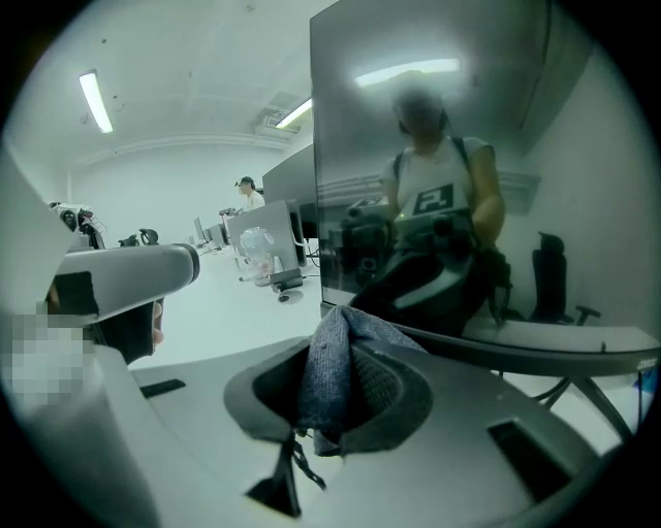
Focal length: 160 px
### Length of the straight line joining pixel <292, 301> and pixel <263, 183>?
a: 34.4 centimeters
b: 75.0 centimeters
b

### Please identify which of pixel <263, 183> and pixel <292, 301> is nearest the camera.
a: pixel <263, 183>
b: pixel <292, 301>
b

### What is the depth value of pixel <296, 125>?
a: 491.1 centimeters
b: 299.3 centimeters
b

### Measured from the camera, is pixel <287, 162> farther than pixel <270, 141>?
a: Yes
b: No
b

